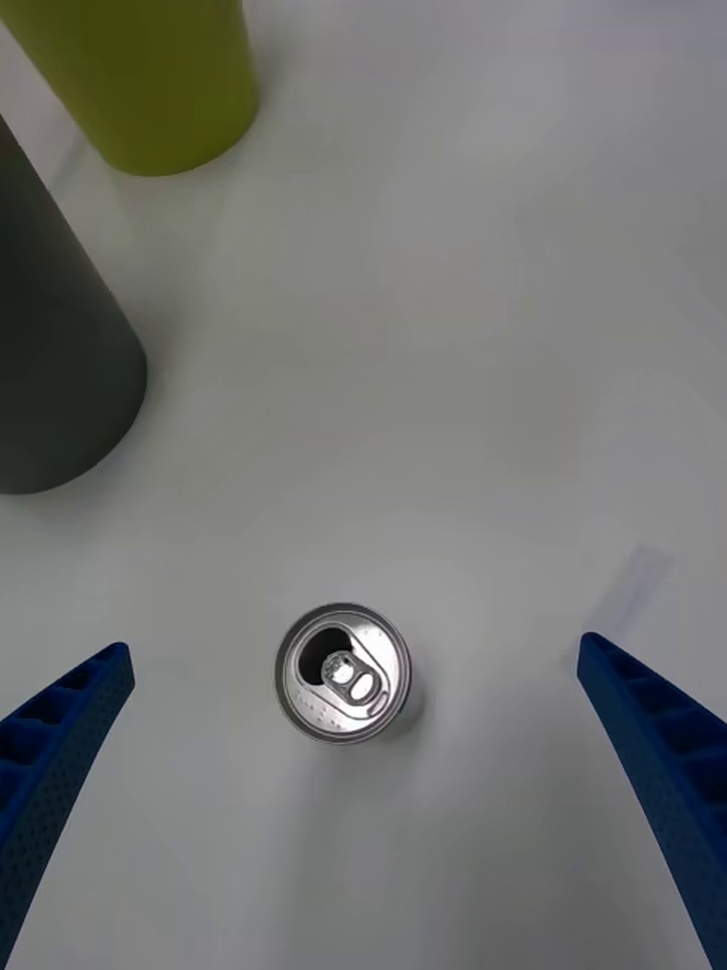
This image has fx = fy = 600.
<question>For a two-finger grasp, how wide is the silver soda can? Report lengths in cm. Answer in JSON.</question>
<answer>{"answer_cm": 5.2}</answer>
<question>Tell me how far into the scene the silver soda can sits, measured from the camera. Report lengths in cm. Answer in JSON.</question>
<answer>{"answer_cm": 22.6}</answer>
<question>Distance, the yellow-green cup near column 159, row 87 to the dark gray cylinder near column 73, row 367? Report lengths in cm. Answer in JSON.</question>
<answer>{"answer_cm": 24.6}</answer>
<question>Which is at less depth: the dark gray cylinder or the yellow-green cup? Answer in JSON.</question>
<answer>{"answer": "dark gray cylinder"}</answer>
